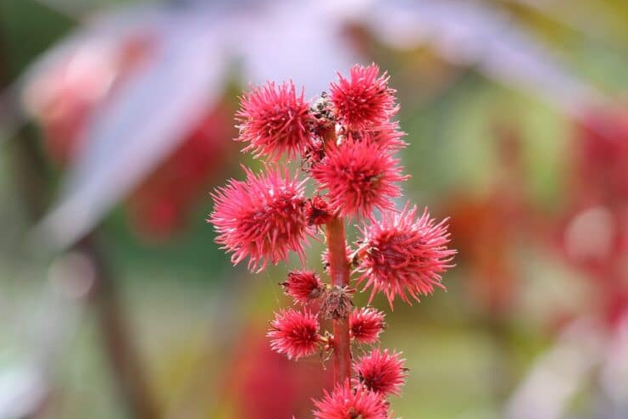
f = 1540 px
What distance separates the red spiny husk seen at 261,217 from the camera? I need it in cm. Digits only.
40.9
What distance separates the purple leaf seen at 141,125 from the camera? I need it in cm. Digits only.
67.2
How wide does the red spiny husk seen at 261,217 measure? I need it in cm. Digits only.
2.7
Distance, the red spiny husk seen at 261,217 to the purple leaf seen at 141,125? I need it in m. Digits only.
0.277
